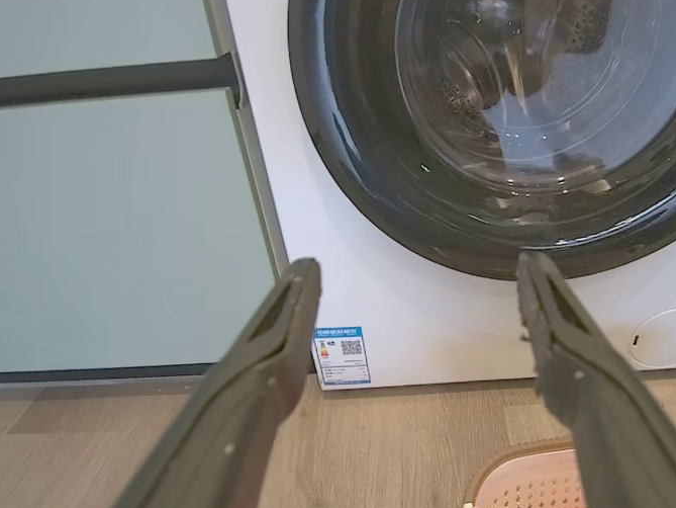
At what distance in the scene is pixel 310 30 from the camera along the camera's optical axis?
1.415ft

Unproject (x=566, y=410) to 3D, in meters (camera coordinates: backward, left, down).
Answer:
(-0.078, -0.037, 0.026)

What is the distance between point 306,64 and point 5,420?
2.514 feet

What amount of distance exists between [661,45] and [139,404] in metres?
0.859

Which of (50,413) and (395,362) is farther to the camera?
(50,413)

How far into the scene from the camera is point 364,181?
516mm

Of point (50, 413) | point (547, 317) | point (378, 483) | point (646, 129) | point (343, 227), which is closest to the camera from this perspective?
point (547, 317)

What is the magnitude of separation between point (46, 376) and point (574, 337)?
3.002 ft

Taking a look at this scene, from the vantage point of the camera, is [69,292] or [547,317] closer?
[547,317]

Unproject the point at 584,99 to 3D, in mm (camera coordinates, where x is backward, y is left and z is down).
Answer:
(-472, -255, -160)

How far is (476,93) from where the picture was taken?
49.0cm

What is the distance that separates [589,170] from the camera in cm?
49.5

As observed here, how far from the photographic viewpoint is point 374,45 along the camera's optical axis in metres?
0.455

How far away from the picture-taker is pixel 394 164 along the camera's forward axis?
51.4 cm

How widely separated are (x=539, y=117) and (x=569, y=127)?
35 millimetres

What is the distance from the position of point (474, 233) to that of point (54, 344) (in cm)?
60.3

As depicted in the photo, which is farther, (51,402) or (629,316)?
(51,402)

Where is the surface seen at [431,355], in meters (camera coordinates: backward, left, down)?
(-0.685, -0.129, 0.139)

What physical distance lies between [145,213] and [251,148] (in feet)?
0.522

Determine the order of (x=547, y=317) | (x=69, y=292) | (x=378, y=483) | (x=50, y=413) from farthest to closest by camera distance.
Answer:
(x=50, y=413), (x=69, y=292), (x=378, y=483), (x=547, y=317)

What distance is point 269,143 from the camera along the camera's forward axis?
53.4 centimetres

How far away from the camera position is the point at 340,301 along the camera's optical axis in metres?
0.647

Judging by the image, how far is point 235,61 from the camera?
495 millimetres
